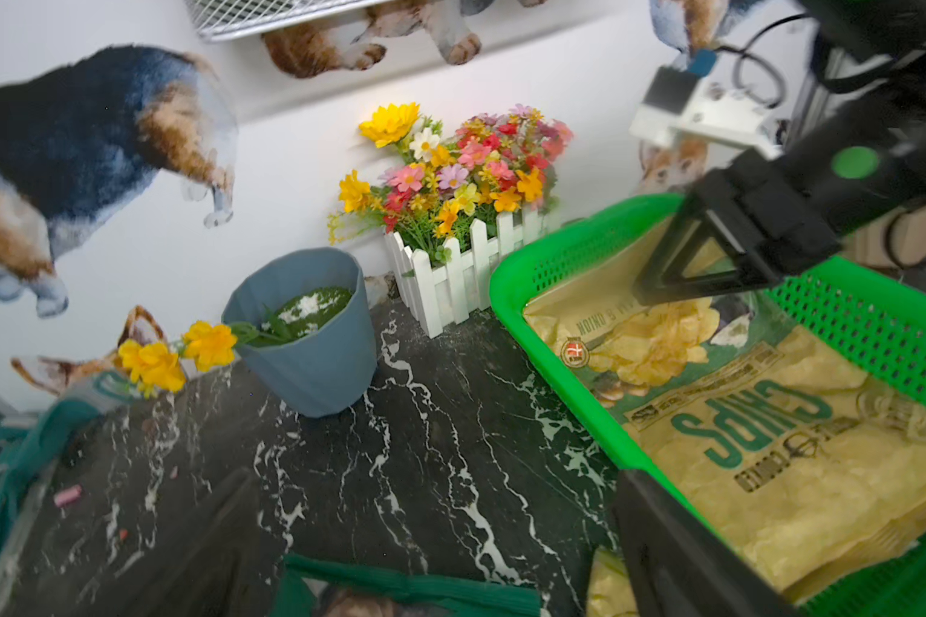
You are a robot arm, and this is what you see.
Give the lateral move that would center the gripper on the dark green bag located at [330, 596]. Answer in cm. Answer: left: 8.0 centimeters
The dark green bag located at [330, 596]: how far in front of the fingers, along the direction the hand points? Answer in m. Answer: 0.096 meters
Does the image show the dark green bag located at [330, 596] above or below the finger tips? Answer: below
